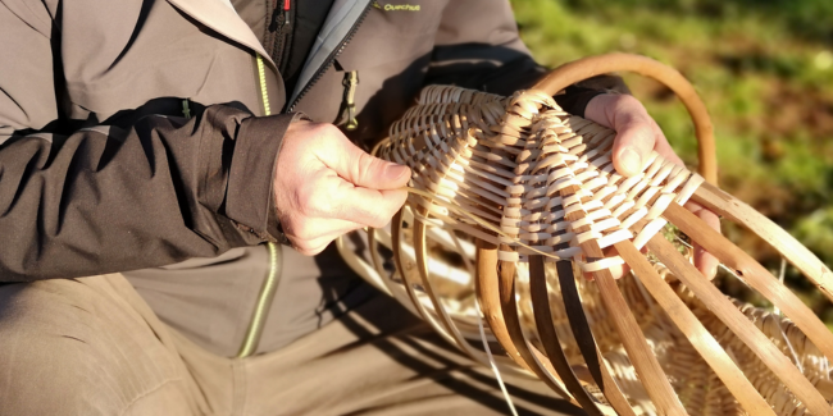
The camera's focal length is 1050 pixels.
(1) What's the distance to the jacket cuff at (256, 176) from the camera position (m)? Number only.
Solution: 0.923
